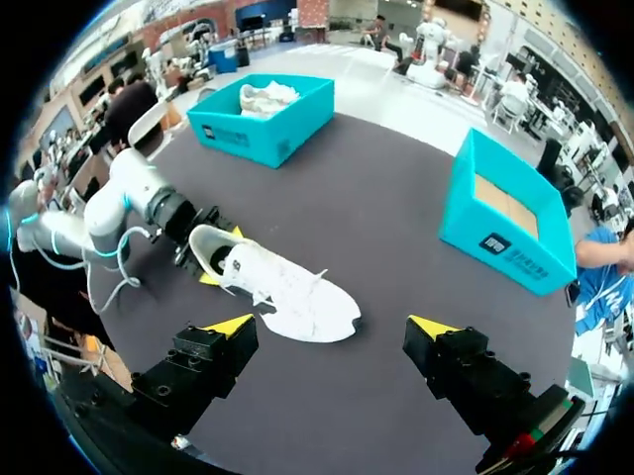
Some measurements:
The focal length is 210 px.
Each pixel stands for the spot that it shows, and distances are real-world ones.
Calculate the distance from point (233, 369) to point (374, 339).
11.2 in
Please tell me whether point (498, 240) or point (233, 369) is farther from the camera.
point (498, 240)
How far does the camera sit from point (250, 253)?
10.7 in
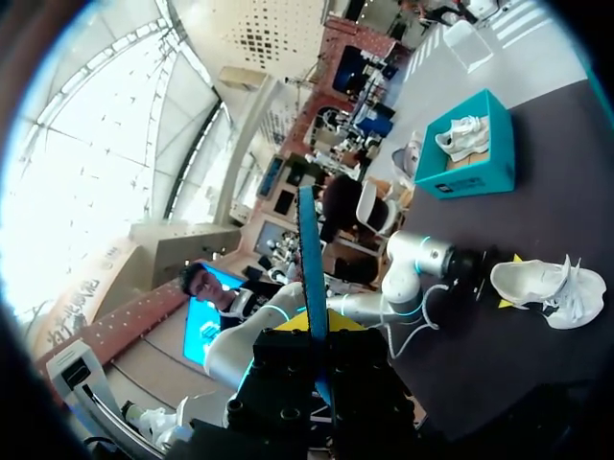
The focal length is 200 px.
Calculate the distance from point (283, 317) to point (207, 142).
329.0 in
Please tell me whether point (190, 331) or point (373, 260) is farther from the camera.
point (373, 260)
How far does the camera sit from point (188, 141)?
222.7 in
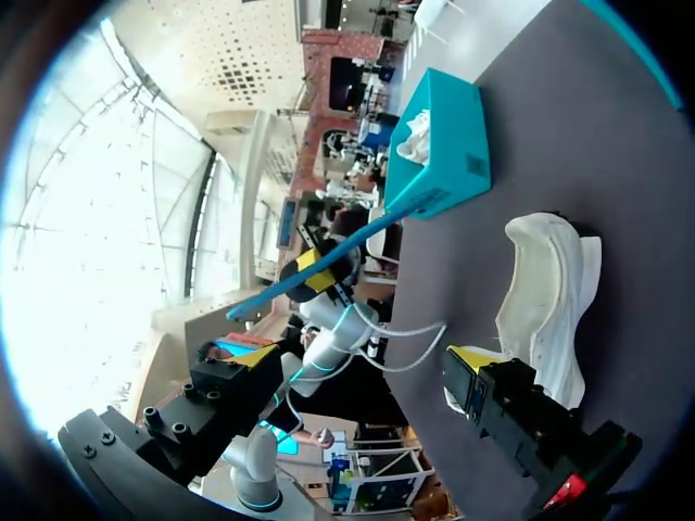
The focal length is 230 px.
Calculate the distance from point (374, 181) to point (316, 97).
128.0 in
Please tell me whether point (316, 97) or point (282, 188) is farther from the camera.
point (282, 188)
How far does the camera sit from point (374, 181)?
201.6 in
